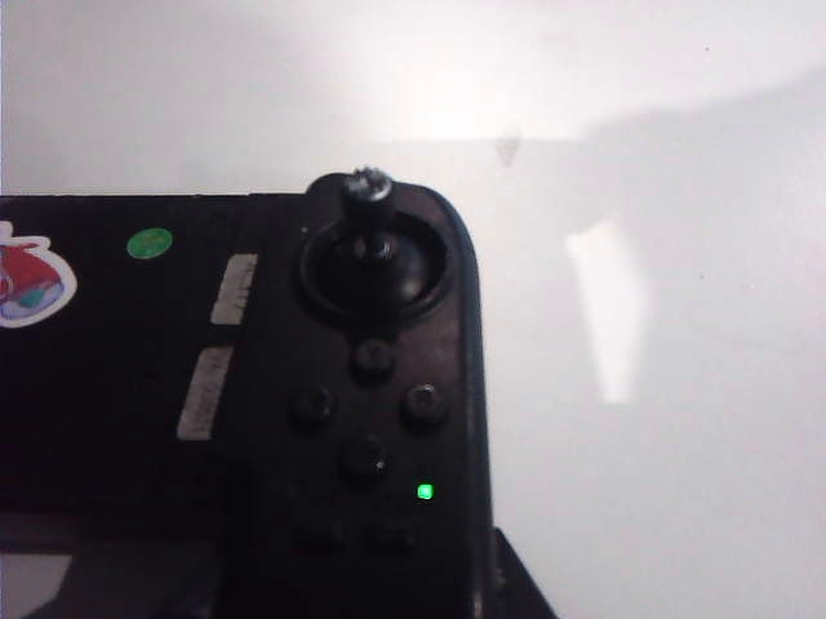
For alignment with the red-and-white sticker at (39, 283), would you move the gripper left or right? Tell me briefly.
Hmm, left.

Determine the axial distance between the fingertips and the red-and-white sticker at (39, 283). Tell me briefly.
It's 4.5 cm.

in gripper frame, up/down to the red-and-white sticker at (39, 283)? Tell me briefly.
Go 2.1 cm up.

